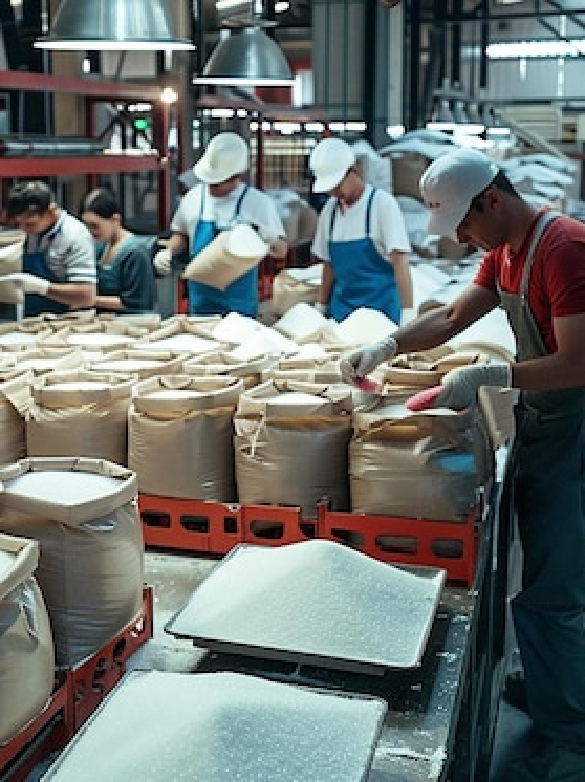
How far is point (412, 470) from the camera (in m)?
2.791
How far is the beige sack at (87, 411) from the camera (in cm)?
307.0
